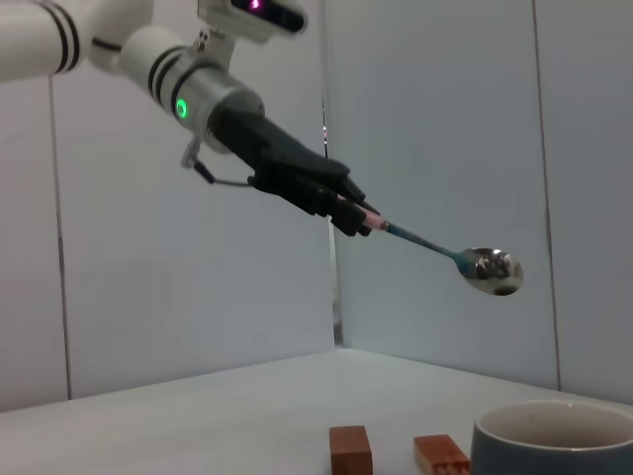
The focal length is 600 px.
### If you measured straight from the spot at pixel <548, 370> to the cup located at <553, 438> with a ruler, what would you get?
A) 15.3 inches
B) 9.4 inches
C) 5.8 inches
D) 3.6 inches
A)

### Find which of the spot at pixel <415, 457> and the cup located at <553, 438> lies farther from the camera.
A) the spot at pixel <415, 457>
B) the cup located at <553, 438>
A)

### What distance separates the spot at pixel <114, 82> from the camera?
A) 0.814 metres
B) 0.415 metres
A)

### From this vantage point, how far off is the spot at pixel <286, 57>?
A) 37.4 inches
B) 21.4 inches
A)

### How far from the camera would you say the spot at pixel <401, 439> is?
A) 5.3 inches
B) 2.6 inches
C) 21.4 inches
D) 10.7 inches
C)

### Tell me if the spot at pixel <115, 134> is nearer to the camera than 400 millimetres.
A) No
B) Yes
A)

